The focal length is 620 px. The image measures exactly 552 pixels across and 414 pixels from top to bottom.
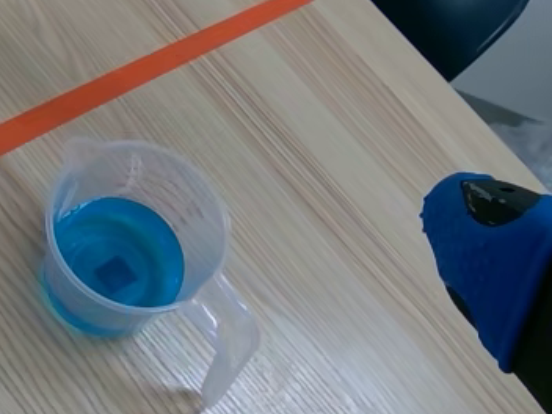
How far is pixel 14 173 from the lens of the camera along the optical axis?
378 millimetres

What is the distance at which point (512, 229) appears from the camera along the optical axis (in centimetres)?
9.4

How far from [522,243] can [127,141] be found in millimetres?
251

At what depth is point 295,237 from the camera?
45.5 centimetres

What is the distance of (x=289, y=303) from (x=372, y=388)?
8.1 centimetres

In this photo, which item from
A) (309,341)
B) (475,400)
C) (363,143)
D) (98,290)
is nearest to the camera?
(98,290)

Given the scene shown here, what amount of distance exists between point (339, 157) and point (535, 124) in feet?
5.726

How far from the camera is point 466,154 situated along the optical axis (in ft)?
1.905

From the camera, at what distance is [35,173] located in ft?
1.261

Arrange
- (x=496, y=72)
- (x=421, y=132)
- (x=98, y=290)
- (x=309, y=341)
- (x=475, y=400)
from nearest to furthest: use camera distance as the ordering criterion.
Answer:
(x=98, y=290), (x=309, y=341), (x=475, y=400), (x=421, y=132), (x=496, y=72)

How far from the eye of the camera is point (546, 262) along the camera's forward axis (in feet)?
0.291

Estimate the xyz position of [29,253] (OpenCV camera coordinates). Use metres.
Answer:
(-0.149, 0.028, 0.362)

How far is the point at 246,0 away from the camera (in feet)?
1.765

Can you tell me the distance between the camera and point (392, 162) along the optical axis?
0.532m

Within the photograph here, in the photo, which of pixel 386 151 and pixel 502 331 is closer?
pixel 502 331

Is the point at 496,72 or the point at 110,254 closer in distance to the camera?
the point at 110,254

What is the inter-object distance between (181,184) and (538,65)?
1698 mm

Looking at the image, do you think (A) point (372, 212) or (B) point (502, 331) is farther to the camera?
(A) point (372, 212)

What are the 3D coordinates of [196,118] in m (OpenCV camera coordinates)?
(-0.060, -0.067, 0.459)

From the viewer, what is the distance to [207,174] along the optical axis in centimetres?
44.2

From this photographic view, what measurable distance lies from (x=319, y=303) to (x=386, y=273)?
0.069 m

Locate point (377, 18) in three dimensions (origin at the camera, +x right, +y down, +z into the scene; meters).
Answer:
(0.100, -0.188, 0.609)

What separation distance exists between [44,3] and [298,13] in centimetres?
22.9
